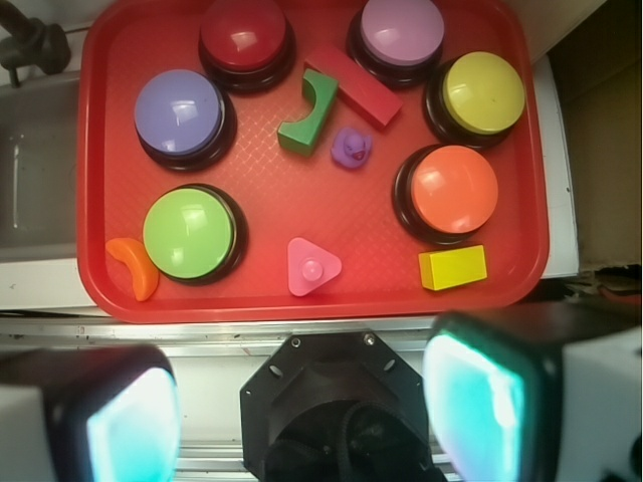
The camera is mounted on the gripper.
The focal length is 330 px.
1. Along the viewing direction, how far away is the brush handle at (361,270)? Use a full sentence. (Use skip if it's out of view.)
skip
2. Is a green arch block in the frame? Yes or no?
yes
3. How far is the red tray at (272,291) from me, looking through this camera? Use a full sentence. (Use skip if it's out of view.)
The distance between the lens and the red tray at (272,291) is 29.9 cm.
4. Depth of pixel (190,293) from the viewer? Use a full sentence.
Relative to the camera, pixel (190,293) sits at a depth of 30.0 cm.
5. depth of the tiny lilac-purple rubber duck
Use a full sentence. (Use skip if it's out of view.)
Seen from the camera, the tiny lilac-purple rubber duck lies at a depth of 27.9 cm.
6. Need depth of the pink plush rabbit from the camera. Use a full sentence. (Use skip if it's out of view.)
skip
